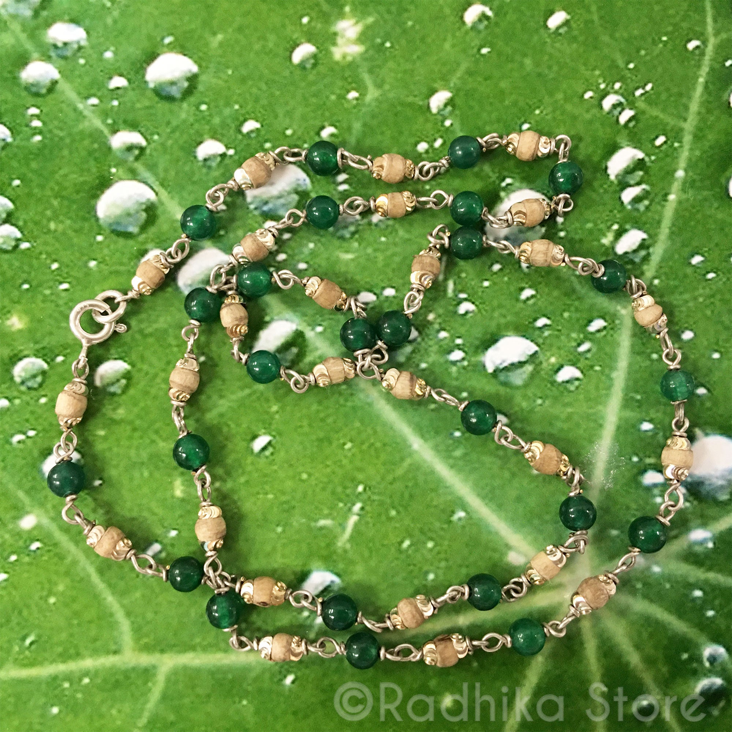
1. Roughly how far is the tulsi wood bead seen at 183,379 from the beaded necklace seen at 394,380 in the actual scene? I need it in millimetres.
My estimate is 34 millimetres.
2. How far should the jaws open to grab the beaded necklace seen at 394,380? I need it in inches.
That'd be about 3.9 inches.
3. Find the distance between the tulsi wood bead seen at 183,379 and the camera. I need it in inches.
About 7.1 inches from the camera.
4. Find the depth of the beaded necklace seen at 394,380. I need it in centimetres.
18.0 centimetres or so.
